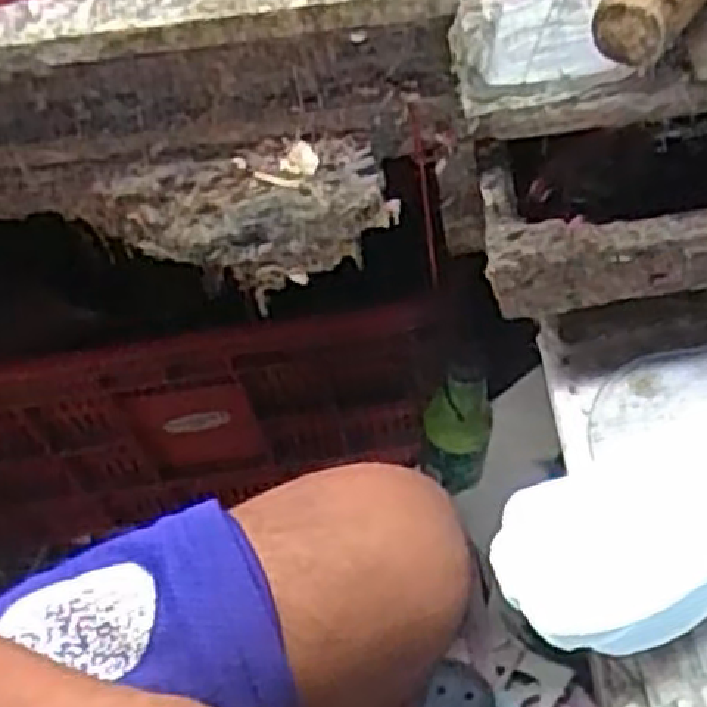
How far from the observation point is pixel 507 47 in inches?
20.43

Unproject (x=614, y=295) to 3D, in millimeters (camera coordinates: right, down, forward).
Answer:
(145, -32, 560)

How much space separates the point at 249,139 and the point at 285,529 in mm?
231

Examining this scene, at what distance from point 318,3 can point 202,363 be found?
40.3 cm

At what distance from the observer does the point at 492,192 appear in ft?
1.909

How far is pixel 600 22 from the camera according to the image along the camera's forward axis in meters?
0.459

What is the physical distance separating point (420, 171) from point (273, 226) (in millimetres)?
97

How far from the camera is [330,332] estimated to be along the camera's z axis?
0.861 m

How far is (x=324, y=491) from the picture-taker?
507 mm

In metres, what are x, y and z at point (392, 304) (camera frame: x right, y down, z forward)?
(0.034, -0.040, 0.847)

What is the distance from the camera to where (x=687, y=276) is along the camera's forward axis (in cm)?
55.0

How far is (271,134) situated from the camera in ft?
1.961

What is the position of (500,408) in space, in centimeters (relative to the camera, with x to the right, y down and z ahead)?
(13.4, 5.0, 92.8)

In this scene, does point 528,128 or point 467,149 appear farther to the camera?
point 467,149

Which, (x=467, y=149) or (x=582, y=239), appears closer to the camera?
(x=582, y=239)

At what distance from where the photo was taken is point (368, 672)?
1.575 feet

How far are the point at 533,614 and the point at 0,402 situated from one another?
568mm

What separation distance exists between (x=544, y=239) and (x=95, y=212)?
261mm

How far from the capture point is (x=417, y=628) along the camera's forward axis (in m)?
0.491

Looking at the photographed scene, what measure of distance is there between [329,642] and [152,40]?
0.316 m
